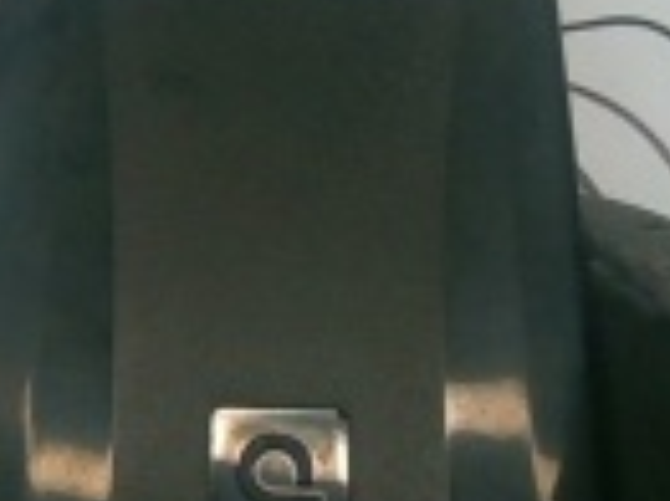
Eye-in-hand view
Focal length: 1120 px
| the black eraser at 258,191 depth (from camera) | 0.091 meters. |
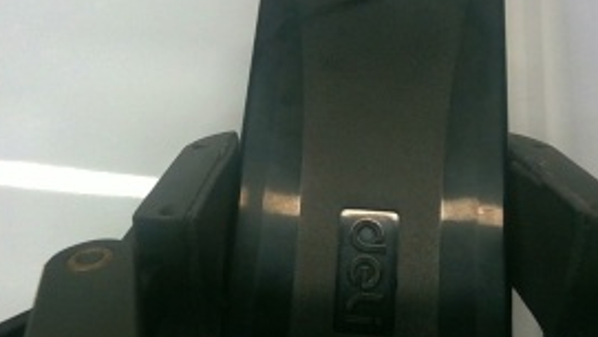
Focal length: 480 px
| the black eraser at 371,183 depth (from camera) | 0.084 meters. |
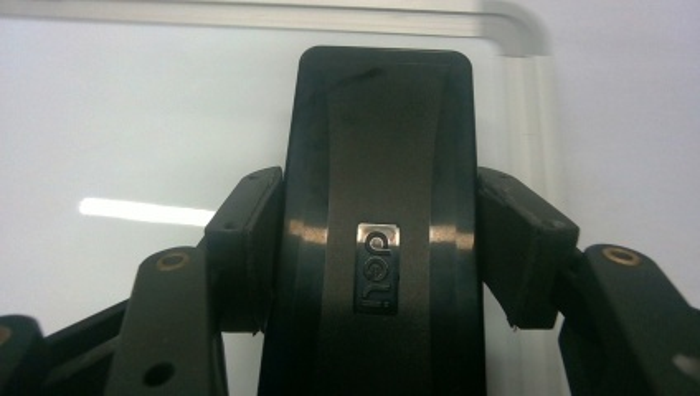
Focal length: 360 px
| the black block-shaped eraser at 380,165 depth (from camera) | 0.089 meters. |
